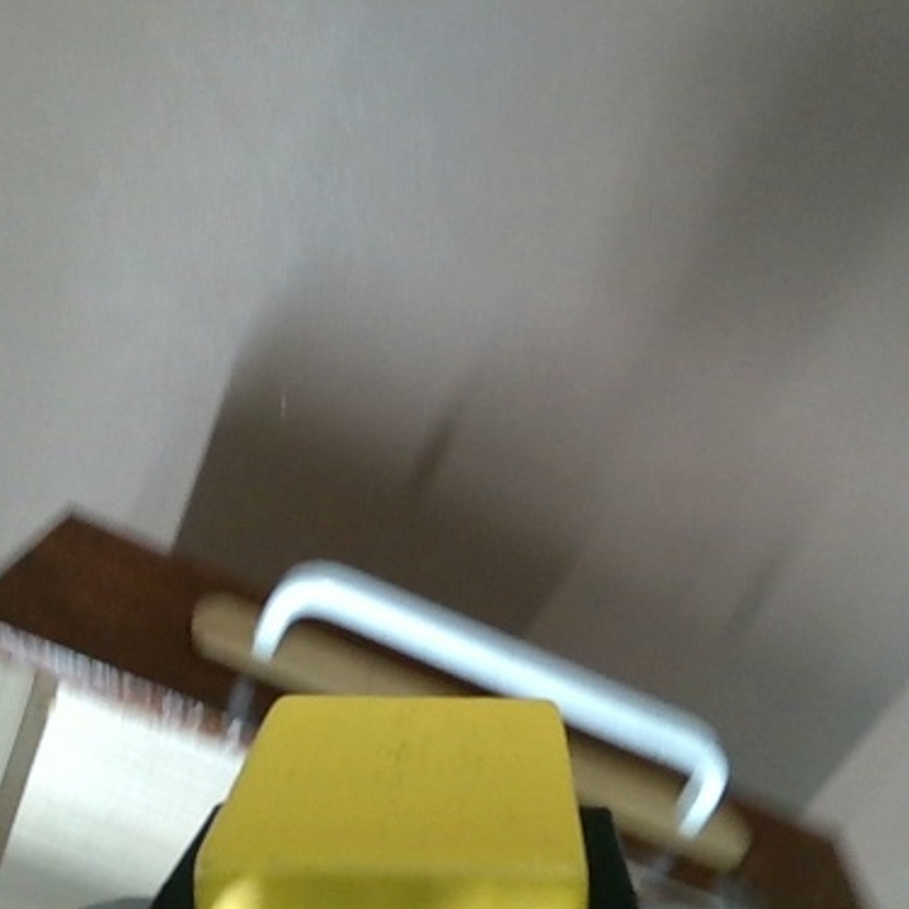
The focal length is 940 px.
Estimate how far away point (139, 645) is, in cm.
29.3
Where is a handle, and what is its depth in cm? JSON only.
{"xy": [498, 660], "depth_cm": 30.8}
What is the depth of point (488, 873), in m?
0.125
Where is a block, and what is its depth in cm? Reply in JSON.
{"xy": [396, 893], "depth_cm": 12.5}
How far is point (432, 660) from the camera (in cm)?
31.5
